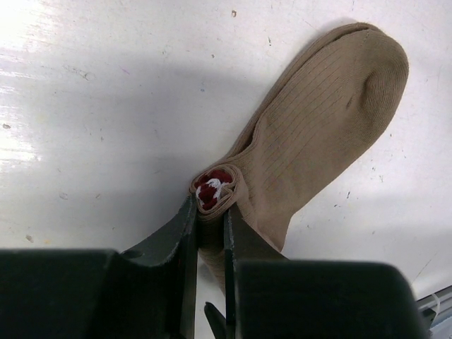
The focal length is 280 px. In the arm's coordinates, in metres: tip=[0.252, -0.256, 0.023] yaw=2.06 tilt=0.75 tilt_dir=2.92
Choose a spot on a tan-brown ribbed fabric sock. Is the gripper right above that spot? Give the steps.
Tan-brown ribbed fabric sock: pixel (332, 104)
Spot straight below the gripper: (213, 204)
Offset right in the image ≈ 0.088 m
Offset up in the image ≈ 0.049 m
Image right, in the arm's axes = (cos(yaw), sin(yaw)) = (cos(2.06), sin(2.06)) = (-0.470, 0.883)
Image up, in the arm's axes = (-sin(yaw), cos(yaw)) = (-0.883, -0.470)
Move = offset right · image right + offset up · image up = 0.088 · (-0.470, 0.883) + 0.049 · (-0.883, -0.470) = (-0.085, 0.055) m
Target = tip + move = (0.252, -0.256) + (-0.085, 0.055) = (0.167, -0.201) m
Distance to move = √((-0.085)² + 0.055²) = 0.101 m
Lined up (within 0.02 m)? 0.101 ≥ 0.02, so no
